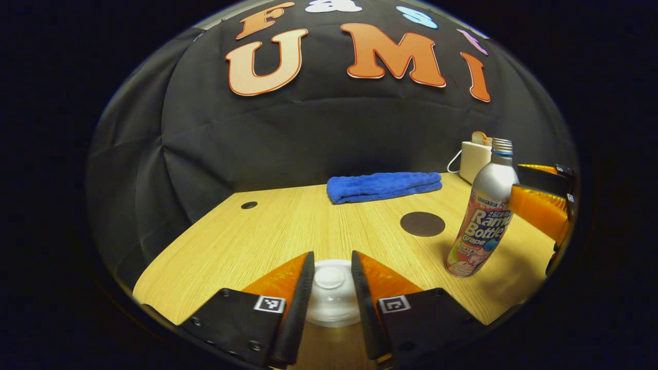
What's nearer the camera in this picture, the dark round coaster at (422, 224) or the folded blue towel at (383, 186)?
the dark round coaster

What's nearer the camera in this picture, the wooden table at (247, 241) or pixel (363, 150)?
the wooden table at (247, 241)

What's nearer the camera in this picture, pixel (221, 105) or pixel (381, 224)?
pixel (381, 224)

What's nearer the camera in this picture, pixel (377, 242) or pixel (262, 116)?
pixel (377, 242)

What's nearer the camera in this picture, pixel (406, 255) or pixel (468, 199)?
pixel (406, 255)

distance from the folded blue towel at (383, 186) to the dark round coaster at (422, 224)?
My estimate is 20.0 centimeters.

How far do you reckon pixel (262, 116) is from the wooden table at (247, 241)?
Just about 43.6 centimeters.

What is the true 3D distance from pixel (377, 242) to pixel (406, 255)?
Somewhere around 6.0 centimeters.

